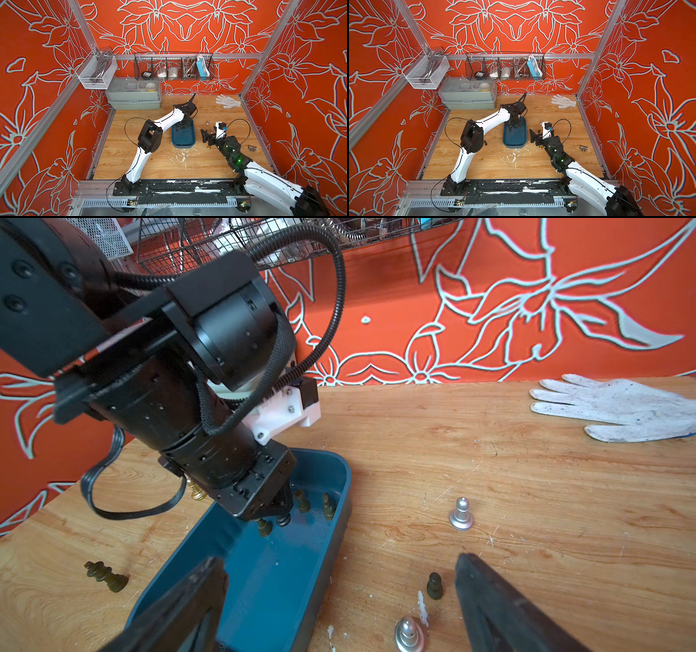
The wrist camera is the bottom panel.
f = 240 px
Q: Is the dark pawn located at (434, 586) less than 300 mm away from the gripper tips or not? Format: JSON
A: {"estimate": true}
